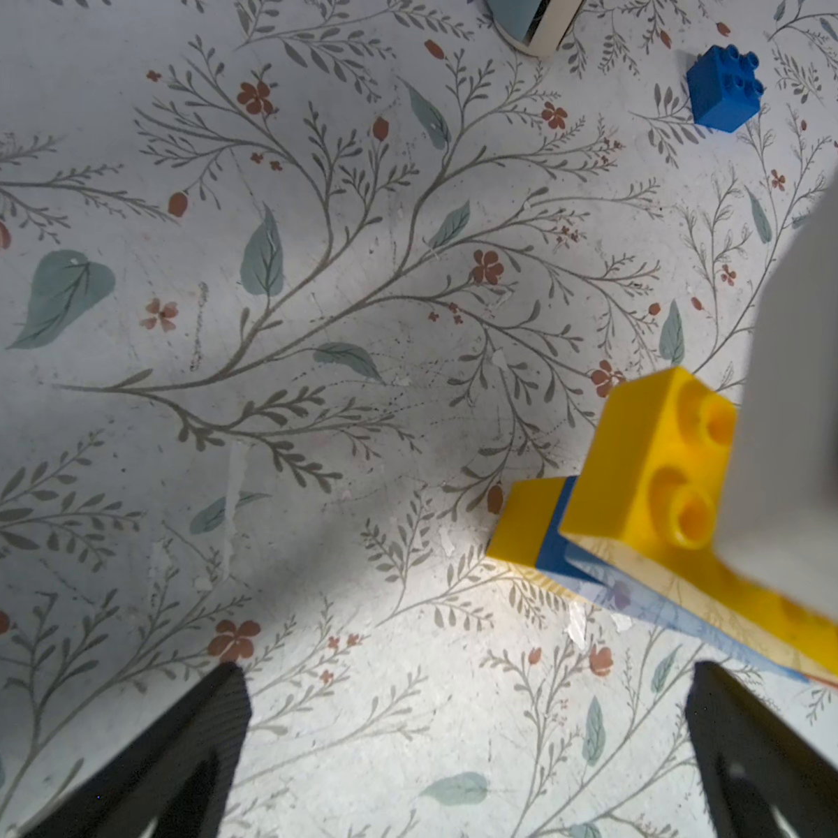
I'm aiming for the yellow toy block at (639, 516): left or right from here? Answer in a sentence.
Relative to the end effector, the yellow toy block at (639, 516) falls on the right.
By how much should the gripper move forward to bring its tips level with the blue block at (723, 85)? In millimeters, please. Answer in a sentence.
The fingertips would draw even with the blue block at (723, 85) after a forward move of 248mm.
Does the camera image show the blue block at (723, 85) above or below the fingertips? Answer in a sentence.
In the camera image, the blue block at (723, 85) is above the fingertips.
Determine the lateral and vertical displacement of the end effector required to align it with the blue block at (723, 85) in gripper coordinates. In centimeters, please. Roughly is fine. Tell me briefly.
It's 14cm to the right and 12cm up.
